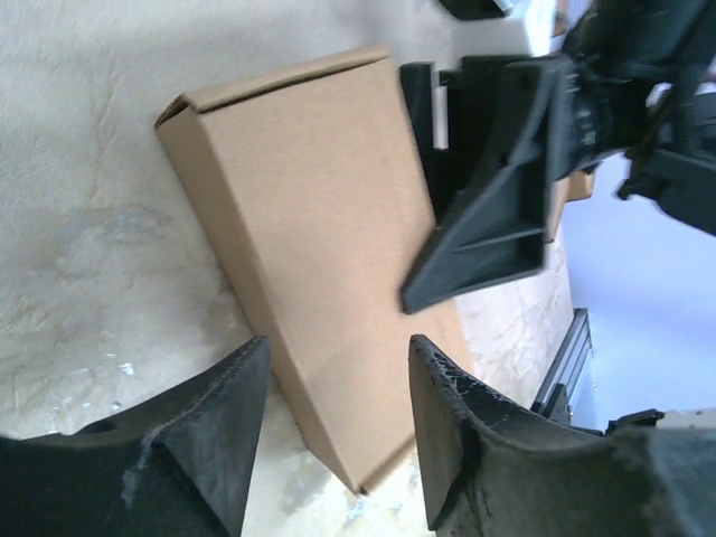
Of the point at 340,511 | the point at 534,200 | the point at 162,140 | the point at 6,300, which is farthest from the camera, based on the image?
the point at 340,511

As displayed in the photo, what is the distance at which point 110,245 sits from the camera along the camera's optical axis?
0.17 m

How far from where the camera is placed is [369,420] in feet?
0.68

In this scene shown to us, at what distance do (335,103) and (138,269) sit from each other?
0.10 metres

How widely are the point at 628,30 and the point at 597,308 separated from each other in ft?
2.02

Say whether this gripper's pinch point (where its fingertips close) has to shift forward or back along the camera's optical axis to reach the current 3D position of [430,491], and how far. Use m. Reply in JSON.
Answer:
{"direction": "back", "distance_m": 0.042}

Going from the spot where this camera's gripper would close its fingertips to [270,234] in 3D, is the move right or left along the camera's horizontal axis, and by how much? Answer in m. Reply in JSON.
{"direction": "left", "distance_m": 0.028}

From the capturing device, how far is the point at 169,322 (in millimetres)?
182

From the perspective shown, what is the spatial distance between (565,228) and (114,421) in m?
0.75

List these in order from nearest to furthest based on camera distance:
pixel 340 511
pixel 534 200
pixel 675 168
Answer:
pixel 534 200
pixel 675 168
pixel 340 511

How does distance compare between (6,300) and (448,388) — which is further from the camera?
(6,300)

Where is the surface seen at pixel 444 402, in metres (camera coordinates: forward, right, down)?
(0.089, 0.017, 0.027)

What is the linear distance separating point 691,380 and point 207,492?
847 millimetres

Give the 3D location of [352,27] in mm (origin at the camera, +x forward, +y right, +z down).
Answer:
(287, -7, -163)

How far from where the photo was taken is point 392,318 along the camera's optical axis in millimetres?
210

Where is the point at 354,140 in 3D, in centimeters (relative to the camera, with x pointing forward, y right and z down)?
(18.5, -0.4, -5.6)

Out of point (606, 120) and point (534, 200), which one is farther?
point (606, 120)

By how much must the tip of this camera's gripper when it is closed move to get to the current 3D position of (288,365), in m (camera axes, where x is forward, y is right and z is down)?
(0.043, -0.025, 0.016)

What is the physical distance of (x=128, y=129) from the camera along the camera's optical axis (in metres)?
0.17

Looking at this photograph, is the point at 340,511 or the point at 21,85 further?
the point at 340,511

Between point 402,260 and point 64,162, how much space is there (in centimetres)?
14.1

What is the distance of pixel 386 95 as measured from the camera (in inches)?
7.64

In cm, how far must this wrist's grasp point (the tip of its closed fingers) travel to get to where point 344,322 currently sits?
4.6

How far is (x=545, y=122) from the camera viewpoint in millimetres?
189

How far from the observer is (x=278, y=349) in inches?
7.58

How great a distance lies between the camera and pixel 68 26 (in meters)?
0.16

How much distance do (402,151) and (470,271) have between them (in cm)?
6.8
